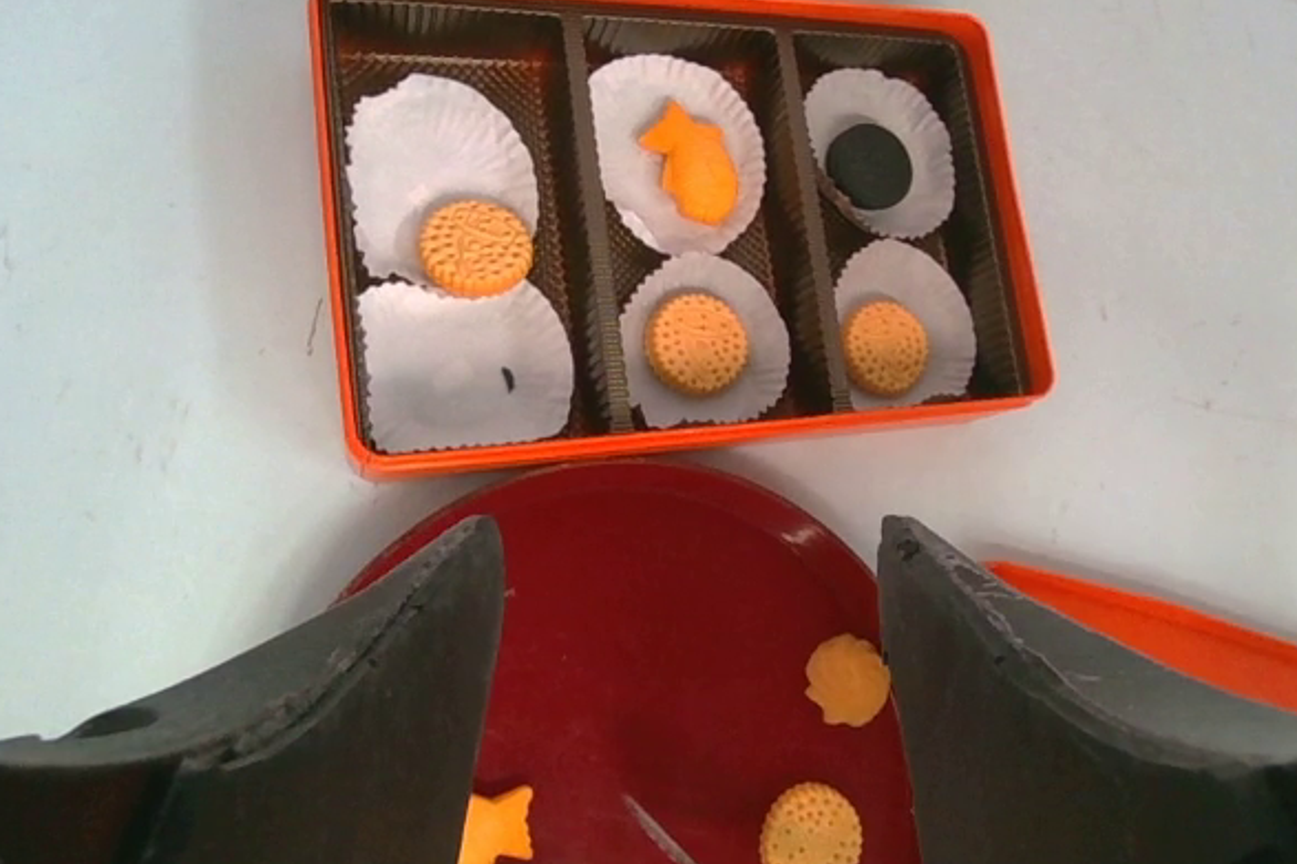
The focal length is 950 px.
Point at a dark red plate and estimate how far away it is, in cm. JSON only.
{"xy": [683, 584], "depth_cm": 43.0}
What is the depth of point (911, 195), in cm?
49.9
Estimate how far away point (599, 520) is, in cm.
42.2
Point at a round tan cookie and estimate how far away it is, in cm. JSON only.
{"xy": [476, 237], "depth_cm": 40.8}
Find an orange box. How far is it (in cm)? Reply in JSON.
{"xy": [509, 34], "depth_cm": 42.2}
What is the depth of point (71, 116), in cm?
37.9
